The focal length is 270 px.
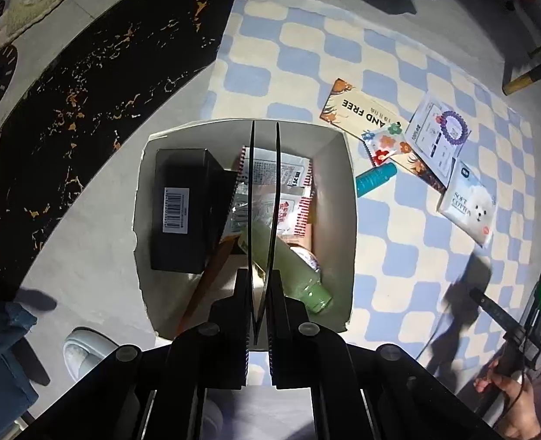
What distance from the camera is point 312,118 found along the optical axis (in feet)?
1.076

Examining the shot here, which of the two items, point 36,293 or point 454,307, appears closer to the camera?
point 36,293

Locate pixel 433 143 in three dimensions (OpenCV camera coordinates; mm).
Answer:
(239, -107, 337)

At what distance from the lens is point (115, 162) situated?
1.013 feet

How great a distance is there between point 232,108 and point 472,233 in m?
0.412

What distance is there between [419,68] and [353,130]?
180 millimetres

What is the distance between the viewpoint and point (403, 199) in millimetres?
343

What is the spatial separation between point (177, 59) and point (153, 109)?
8.0 cm

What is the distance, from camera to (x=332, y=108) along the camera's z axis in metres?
0.328

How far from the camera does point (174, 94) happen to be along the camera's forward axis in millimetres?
314

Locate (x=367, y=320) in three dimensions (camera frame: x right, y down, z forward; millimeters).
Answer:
(135, 140, 345)

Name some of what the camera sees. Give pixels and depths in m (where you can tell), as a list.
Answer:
- checked cloth (302, 37): 0.325 m
- teal tube (376, 178): 0.316 m
- open white box (339, 141)
- tissue pack (469, 204): 0.348 m
- black carton (180, 206)
- green bottle (293, 267)

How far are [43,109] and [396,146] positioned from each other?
53.8 centimetres

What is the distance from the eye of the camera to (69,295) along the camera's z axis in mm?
305

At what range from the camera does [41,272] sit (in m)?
0.298

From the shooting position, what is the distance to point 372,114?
1.089 ft
